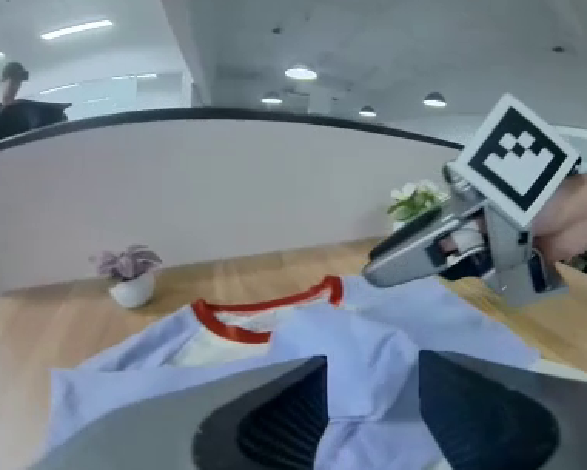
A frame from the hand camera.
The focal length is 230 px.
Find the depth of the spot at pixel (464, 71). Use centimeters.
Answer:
344.1 cm
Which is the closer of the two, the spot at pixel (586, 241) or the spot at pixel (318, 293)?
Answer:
the spot at pixel (586, 241)
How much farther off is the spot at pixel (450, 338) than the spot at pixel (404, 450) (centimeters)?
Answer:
9.0 cm
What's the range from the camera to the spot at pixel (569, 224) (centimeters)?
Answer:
9.5 cm
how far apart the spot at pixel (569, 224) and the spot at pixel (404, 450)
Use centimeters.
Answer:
21.2 cm
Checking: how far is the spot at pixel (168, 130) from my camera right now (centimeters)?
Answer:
34.8 cm
